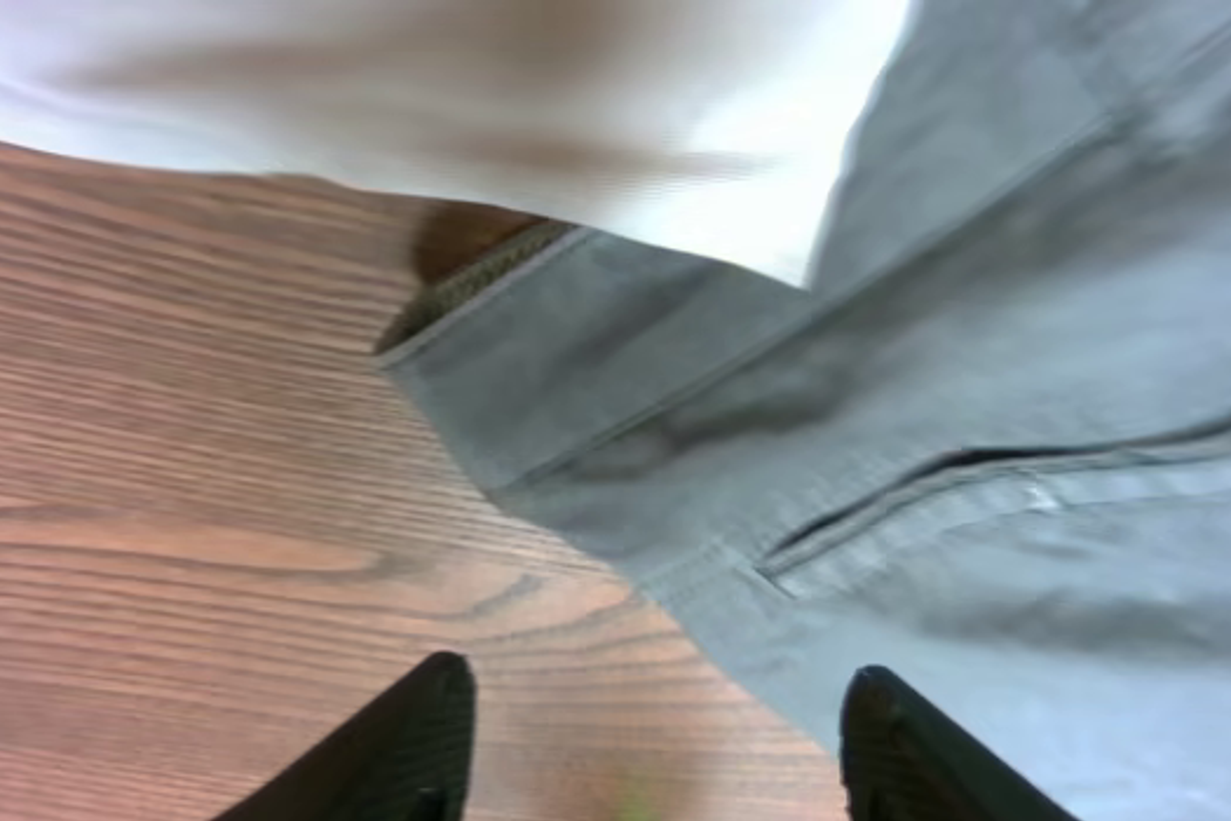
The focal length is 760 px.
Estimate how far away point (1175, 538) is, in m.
0.193
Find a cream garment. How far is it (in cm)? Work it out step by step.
Pixel: (643, 118)
Edge pixels: (10, 141), (845, 141)
Size in the image = 845 - 10 = 835 px
Physical size: about 11.6 cm
Distance = focal length * physical size / size in the image = 760 * 11.6 / 835 = 10.6 cm
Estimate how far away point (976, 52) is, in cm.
13.5
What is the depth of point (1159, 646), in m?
0.215
